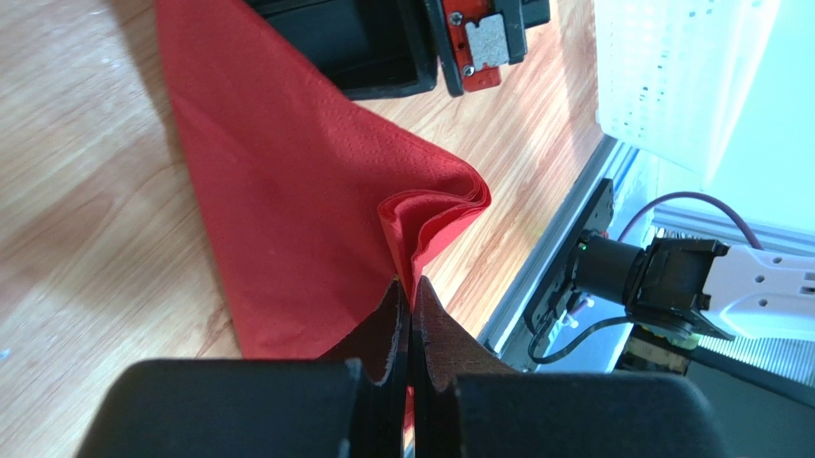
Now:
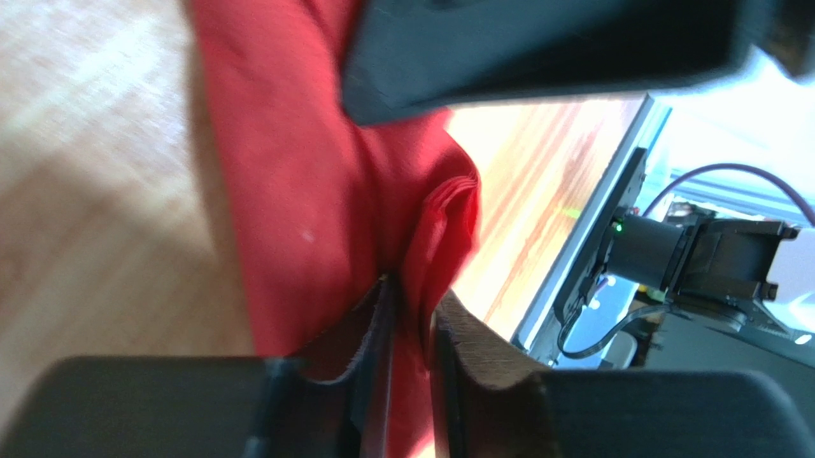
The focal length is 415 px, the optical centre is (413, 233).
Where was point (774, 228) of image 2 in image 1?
[710, 245]
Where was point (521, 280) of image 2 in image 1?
[482, 283]
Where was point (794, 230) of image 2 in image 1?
[725, 247]
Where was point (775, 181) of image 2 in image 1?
[722, 208]
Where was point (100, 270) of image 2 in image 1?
[148, 210]
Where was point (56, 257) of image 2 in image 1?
[126, 197]
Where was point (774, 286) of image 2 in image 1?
[708, 297]
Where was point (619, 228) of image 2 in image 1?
[584, 247]
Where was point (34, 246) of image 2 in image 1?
[116, 189]
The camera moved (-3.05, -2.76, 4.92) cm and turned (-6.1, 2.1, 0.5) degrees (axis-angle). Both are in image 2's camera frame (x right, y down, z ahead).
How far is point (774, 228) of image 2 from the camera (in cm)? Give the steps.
In image 1: (710, 245)
Lens distortion: small
Without the rotation = (710, 245) rotated by (6.1, -2.1, -0.5) degrees = (688, 199)
Shift in x = 688 - 774 = -86 px
Pixels from centre = 688 - 413 = 275 px
Depth = (focal length * move right - pixels from centre * move ahead) / shift = (415 * (-3.05) - 275 * 4.92) / (-86) = (-1265.75 - 1353) / (-86) = -2618.75 / (-86) = 30.5 cm
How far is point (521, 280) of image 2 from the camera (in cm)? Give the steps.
In image 1: (482, 283)
Lens distortion: small
Without the rotation = (482, 283) rotated by (6.1, -2.1, -0.5) degrees = (466, 238)
Shift in x = 466 - 521 = -55 px
Pixels from centre = 466 - 413 = 53 px
Depth = (focal length * move right - pixels from centre * move ahead) / shift = (415 * (-3.05) - 53 * 4.92) / (-55) = (-1265.75 - 260.76) / (-55) = -1526.51 / (-55) = 27.8 cm
